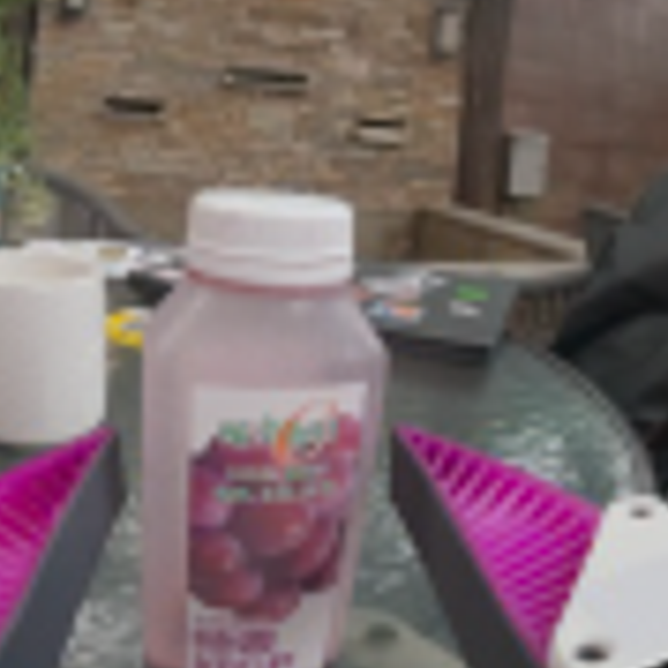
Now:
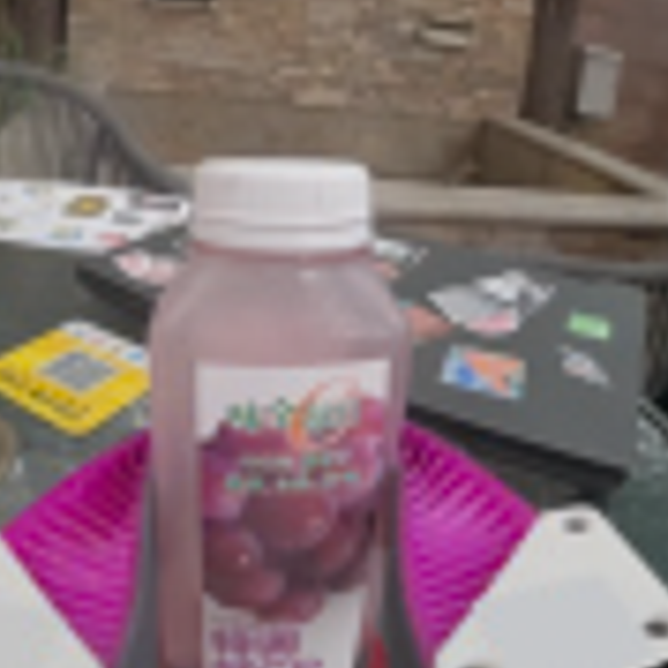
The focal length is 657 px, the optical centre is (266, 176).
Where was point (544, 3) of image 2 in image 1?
[470, 95]
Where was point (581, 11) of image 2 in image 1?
[507, 98]
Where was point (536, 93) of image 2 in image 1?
[468, 180]
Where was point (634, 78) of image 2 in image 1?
[562, 157]
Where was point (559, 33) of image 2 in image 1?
[486, 121]
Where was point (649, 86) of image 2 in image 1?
[578, 162]
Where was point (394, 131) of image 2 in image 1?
hidden
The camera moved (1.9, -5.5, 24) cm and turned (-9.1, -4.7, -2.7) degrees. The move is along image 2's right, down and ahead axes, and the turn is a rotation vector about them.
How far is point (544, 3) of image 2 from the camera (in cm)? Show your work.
In image 1: (470, 95)
Lens distortion: too large to triangulate
Estimated depth ≈ 346.7 cm
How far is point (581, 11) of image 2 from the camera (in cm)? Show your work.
In image 1: (507, 98)
Lens distortion: too large to triangulate
Estimated depth ≈ 355.6 cm
